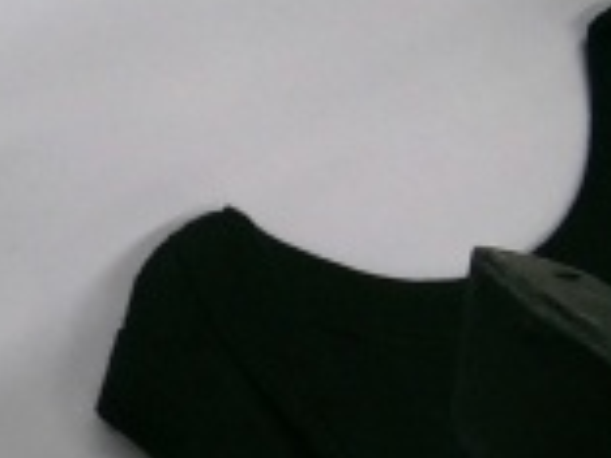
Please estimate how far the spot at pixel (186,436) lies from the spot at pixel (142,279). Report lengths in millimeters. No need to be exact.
roughly 33 mm
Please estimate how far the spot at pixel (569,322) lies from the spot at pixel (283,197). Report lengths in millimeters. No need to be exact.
roughly 105 mm
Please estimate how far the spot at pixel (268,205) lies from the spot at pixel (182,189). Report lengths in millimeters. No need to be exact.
roughly 19 mm
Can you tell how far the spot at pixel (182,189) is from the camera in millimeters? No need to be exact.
roughly 184 mm
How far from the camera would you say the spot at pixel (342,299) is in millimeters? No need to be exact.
roughly 186 mm
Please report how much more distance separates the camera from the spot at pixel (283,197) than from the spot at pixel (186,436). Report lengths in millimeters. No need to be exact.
roughly 28 mm
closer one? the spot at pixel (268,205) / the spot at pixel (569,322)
the spot at pixel (569,322)
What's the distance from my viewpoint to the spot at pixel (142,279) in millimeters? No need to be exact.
roughly 170 mm
